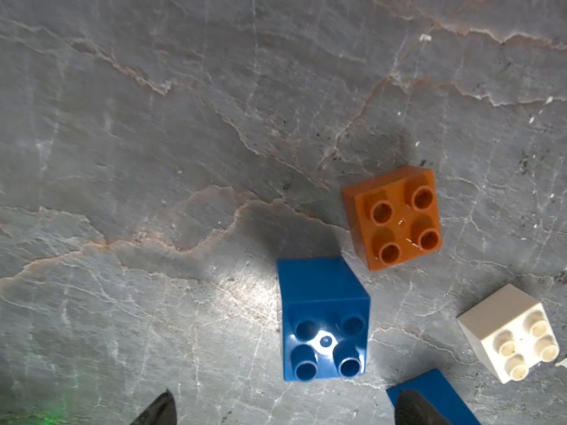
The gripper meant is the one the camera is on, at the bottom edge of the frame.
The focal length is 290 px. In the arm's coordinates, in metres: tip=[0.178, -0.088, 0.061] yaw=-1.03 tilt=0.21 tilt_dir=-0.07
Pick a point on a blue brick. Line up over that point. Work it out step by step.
Blue brick: pixel (323, 319)
Where the gripper would land: (276, 325)
Offset right in the picture ≈ 0.014 m
Offset up in the picture ≈ 0.025 m
Picture right, in the arm's axes = (cos(yaw), sin(yaw)) = (cos(-1.03), sin(-1.03)) = (0.515, -0.857)
Picture up, in the arm's axes = (-sin(yaw), cos(yaw)) = (0.857, 0.515)
Move = offset right × picture right + offset up × picture up = 0.014 × (0.515, -0.857) + 0.025 × (0.857, 0.515) = (0.029, 0.001) m
Goal = tip + move = (0.178, -0.088) + (0.029, 0.001) = (0.207, -0.087) m
Length of the move = √(0.029² + 0.001²) = 0.029 m
Already lined up (within 0.02 m)? 0.029 ≥ 0.02, so no
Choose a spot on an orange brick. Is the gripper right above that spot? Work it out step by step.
Orange brick: pixel (391, 217)
Where the gripper would land: (276, 325)
Offset right in the picture ≈ 0.041 m
Offset up in the picture ≈ 0.055 m
Picture right, in the arm's axes = (cos(yaw), sin(yaw)) = (cos(-1.03), sin(-1.03)) = (0.515, -0.857)
Picture up, in the arm's axes = (-sin(yaw), cos(yaw)) = (0.857, 0.515)
Move = offset right × picture right + offset up × picture up = 0.041 × (0.515, -0.857) + 0.055 × (0.857, 0.515) = (0.068, -0.007) m
Goal = tip + move = (0.178, -0.088) + (0.068, -0.007) = (0.246, -0.095) m
Length of the move = √(0.068² + (-0.007)²) = 0.068 m
Lined up (within 0.02 m)? 0.068 ≥ 0.02, so no
